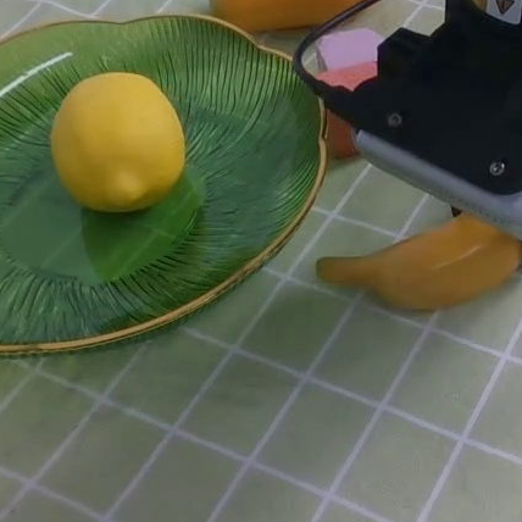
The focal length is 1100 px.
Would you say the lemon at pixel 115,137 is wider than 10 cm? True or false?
false
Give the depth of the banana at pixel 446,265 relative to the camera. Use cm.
49.8 cm
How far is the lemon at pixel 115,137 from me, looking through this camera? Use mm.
537 mm
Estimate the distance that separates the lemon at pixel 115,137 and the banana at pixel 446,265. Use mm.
174 mm
